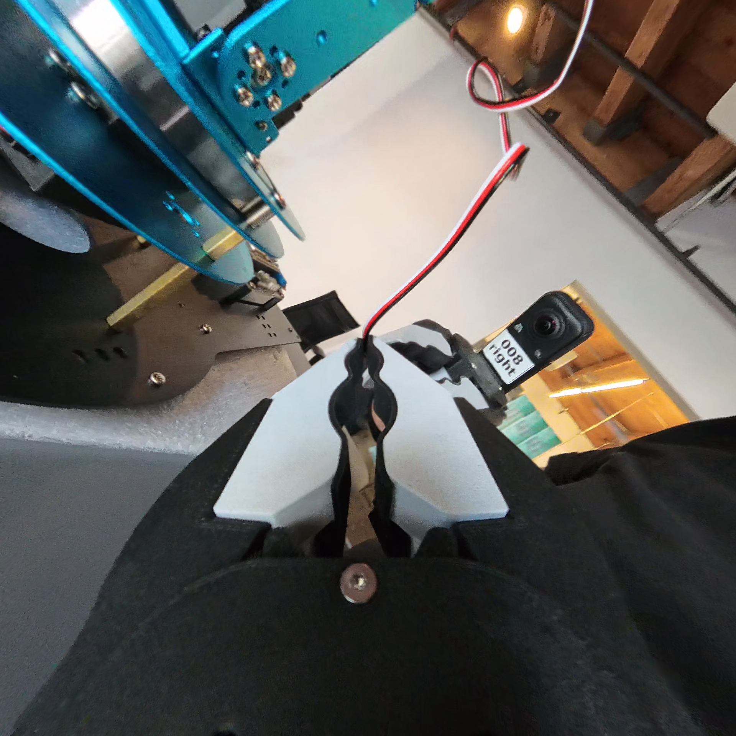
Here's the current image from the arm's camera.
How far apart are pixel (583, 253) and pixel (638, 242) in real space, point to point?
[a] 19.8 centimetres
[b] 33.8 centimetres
b
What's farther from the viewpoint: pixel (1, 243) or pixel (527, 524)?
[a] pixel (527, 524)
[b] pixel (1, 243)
b
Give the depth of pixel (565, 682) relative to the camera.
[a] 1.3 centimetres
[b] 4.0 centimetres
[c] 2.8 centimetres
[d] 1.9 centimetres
b
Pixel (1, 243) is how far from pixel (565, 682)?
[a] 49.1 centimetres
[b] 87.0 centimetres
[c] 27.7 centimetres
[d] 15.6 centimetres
d
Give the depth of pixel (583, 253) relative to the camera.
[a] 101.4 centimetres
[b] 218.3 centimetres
b
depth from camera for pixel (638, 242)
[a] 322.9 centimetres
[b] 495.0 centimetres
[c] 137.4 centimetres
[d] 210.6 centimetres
d
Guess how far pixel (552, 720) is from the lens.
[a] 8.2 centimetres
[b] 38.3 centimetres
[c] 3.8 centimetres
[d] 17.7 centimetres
c
